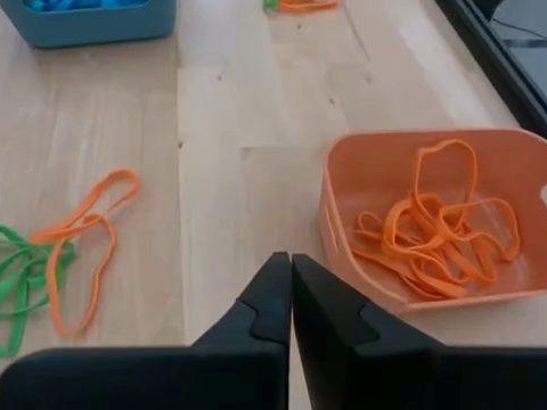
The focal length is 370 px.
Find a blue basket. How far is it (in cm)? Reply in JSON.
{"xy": [86, 26], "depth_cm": 31.3}
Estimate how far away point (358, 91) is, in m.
0.33
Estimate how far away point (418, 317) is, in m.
0.23
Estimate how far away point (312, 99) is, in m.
0.32
